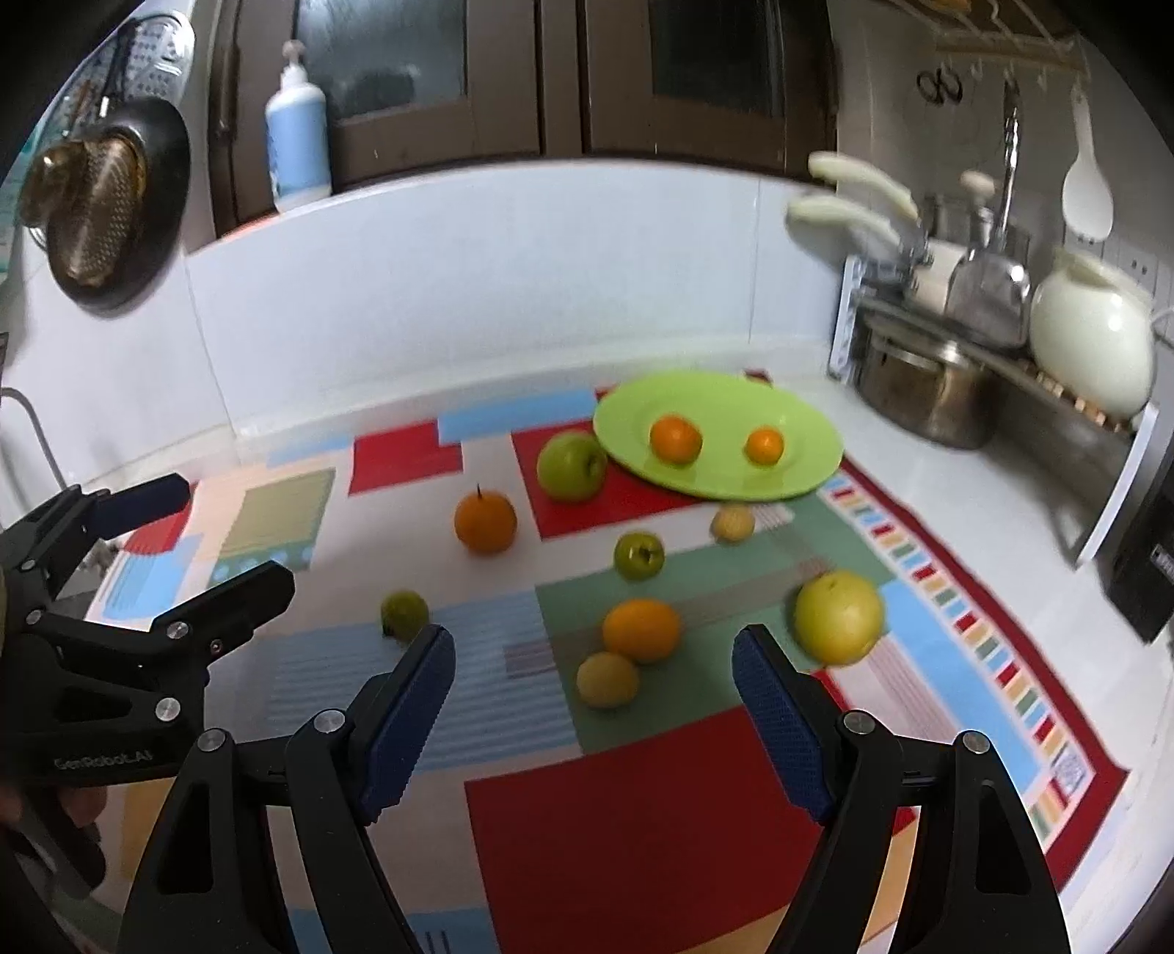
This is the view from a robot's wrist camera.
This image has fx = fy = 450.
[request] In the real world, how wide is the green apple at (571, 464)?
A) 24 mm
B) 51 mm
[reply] B
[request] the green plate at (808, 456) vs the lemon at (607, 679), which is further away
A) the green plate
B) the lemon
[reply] A
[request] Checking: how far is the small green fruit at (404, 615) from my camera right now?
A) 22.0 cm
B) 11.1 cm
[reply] A
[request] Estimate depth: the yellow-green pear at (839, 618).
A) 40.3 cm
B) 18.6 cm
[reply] B
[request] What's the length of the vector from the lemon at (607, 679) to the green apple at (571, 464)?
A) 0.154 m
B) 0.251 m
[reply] A
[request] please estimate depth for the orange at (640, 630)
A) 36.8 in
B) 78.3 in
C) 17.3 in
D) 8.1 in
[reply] D
